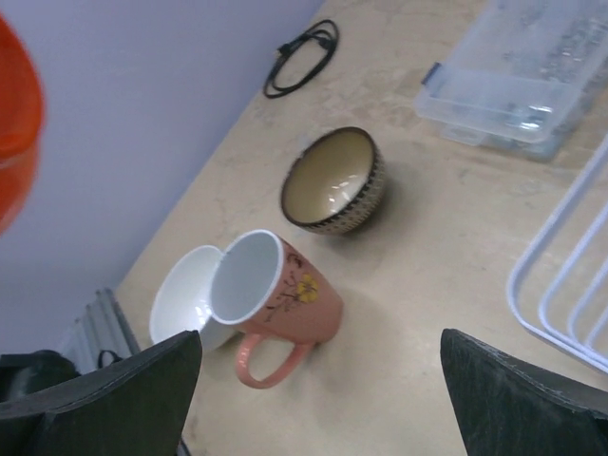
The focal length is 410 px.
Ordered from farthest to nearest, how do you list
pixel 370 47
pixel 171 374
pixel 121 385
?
pixel 370 47 → pixel 171 374 → pixel 121 385

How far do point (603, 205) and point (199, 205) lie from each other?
1.794 ft

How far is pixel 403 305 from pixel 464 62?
0.786 feet

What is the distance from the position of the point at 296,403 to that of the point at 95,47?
0.575 m

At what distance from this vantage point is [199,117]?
0.727 metres

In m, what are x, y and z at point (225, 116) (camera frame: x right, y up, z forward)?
(-0.140, 0.200, 0.749)

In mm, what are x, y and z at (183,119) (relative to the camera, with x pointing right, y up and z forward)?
(-204, 185, 714)

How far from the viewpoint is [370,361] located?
33.6 cm

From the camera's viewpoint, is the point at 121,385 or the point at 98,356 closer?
the point at 121,385

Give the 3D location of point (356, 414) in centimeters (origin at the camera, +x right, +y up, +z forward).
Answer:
(4.2, -14.7, 32.1)

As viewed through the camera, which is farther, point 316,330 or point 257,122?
point 257,122

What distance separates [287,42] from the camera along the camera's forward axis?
30.11 inches

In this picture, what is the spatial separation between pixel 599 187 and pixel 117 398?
327mm

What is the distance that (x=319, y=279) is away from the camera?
1.134 ft

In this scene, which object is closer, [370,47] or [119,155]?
[370,47]

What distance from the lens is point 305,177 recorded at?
44.0 centimetres

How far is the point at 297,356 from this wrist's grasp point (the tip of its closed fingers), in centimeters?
22.1

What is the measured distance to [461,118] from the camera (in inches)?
14.14

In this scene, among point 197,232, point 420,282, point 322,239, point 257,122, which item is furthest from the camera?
point 257,122

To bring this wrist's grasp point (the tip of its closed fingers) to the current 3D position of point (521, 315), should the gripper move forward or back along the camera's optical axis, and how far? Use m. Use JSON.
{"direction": "forward", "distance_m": 0.125}

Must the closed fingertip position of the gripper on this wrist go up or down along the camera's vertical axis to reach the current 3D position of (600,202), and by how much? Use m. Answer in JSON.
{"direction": "up", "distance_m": 0.056}

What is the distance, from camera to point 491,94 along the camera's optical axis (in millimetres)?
345

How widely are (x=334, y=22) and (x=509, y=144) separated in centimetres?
46.1

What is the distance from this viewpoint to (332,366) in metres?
0.359

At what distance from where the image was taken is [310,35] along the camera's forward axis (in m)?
0.711

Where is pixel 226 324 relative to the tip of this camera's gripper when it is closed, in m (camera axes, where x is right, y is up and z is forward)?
(-0.063, -0.035, 0.167)

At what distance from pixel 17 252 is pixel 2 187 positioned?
2.075 ft
